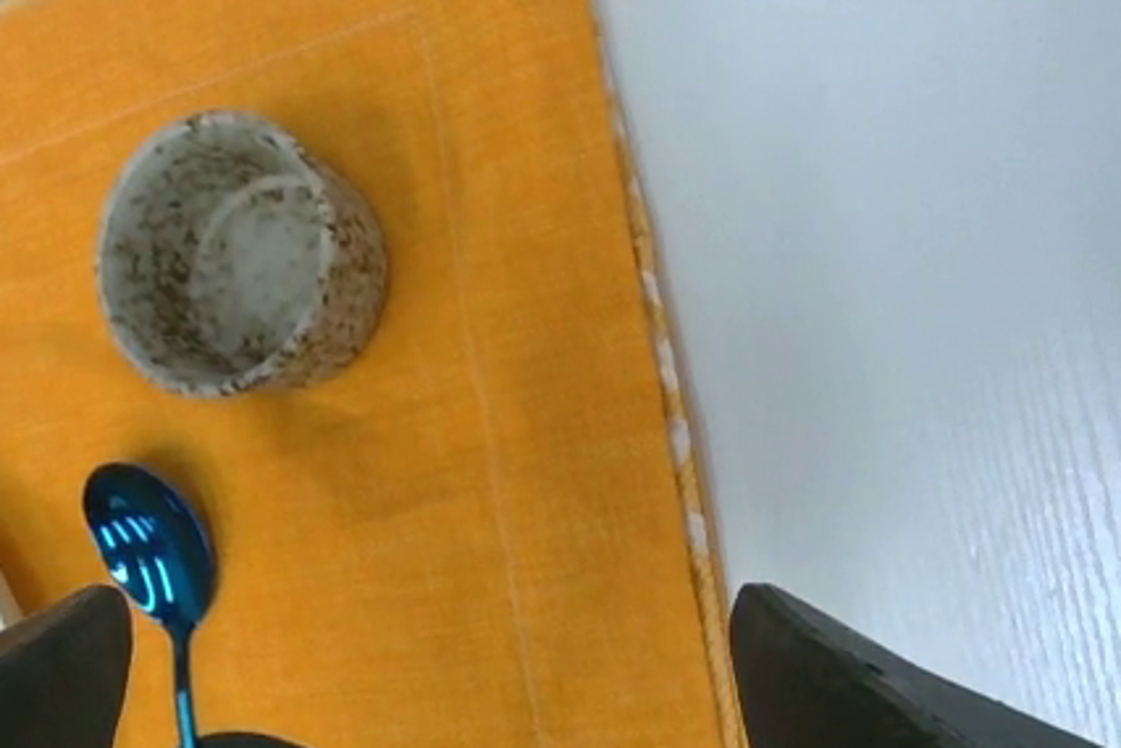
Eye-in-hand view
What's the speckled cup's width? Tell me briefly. Something like 0.075 m.
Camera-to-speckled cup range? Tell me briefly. Approximately 0.291 m.
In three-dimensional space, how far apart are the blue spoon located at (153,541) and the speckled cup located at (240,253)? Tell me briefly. Estimated: 0.085 m.
